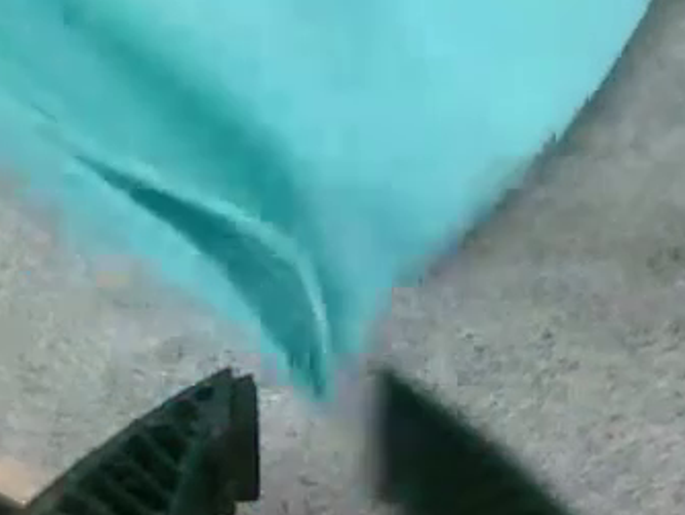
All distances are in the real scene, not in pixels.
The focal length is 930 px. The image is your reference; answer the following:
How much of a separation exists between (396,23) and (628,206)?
54 millimetres

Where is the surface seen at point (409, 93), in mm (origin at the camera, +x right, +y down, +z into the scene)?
(11, -28, 161)

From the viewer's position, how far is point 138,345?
0.592 feet

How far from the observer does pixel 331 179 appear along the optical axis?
0.163 meters

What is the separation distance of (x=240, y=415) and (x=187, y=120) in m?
0.059

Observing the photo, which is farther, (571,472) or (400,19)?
(571,472)

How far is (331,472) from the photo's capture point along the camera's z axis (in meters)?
0.193

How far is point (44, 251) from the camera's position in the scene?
172mm

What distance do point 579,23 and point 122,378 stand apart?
4.22 inches

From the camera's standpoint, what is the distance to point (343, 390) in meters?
0.185

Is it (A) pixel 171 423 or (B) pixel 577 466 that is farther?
(B) pixel 577 466

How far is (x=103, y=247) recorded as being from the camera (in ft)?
0.565

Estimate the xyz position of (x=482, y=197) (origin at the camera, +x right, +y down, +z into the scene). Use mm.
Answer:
(25, -11, 169)

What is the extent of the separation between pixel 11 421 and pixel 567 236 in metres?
0.115

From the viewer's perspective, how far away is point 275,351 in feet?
0.594

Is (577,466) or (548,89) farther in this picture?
(577,466)

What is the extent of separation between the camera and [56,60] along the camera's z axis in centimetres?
15.8
